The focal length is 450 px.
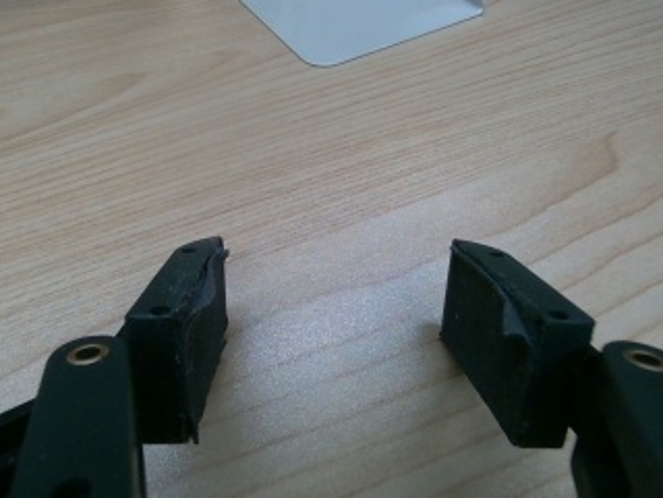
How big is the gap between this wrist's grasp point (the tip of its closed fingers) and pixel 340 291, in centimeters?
0.9

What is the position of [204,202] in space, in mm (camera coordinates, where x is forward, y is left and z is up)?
(127, 37, 13)

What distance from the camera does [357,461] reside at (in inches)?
3.61

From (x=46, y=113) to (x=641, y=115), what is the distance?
0.204 meters

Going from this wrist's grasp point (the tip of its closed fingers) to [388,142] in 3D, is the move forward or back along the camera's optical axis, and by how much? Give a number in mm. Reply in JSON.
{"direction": "forward", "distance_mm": 35}

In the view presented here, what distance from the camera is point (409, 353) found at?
106mm

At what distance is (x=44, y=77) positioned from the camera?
0.509 feet

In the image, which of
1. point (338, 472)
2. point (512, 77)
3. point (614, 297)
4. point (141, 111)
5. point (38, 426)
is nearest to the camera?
point (38, 426)

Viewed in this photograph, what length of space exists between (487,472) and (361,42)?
154 mm

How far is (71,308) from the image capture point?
0.105 m

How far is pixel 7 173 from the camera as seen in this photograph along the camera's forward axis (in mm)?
128

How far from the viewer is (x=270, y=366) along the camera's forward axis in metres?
0.101

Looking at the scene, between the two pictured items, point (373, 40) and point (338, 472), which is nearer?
point (338, 472)

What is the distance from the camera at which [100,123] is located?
0.470 ft

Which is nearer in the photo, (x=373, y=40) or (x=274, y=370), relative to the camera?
(x=274, y=370)

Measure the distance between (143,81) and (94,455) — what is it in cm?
14.4

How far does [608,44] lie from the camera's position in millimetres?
189

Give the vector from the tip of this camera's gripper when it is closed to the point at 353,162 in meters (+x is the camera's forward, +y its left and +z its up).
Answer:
(0.029, -0.006, 0.029)

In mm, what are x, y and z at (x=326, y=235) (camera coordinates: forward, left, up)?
(124, 2, 4)

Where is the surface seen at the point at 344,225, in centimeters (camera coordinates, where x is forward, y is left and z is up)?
(12.6, -0.3, 0.7)

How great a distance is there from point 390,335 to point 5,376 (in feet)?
0.291

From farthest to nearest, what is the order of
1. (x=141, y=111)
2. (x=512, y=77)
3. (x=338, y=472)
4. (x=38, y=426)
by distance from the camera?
(x=512, y=77) > (x=141, y=111) > (x=338, y=472) > (x=38, y=426)

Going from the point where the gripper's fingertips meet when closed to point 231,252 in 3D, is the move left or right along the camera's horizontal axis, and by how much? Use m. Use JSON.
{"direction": "left", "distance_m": 0.027}

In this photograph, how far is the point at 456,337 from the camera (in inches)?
3.82

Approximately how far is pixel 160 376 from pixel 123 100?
120 mm

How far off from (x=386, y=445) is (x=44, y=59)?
178 mm
